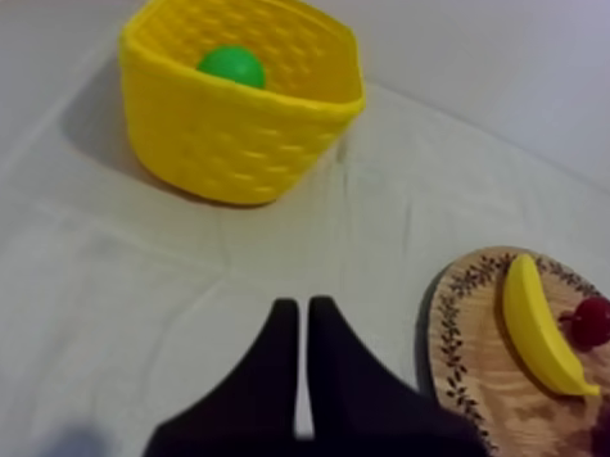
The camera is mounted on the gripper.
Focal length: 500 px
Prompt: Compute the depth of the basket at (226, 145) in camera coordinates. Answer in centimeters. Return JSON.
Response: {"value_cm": 35.8}

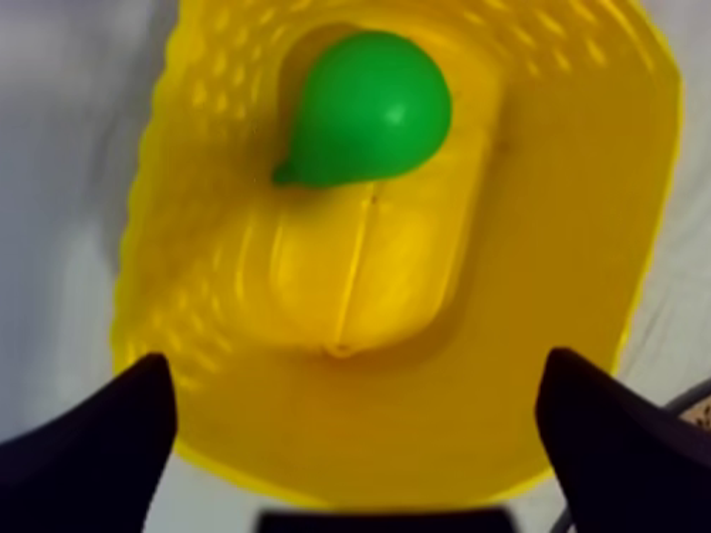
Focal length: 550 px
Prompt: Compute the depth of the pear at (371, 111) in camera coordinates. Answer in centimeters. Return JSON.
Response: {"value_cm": 21.0}

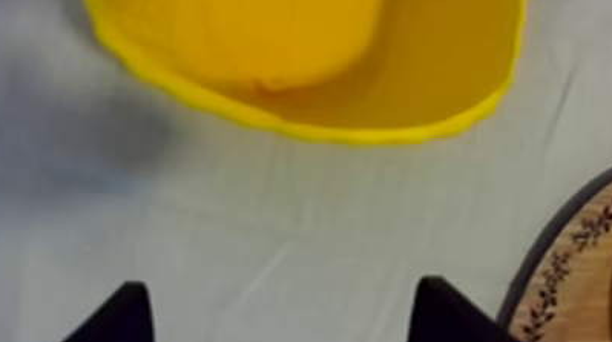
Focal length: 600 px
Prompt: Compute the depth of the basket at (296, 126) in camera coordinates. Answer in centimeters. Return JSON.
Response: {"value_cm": 23.1}

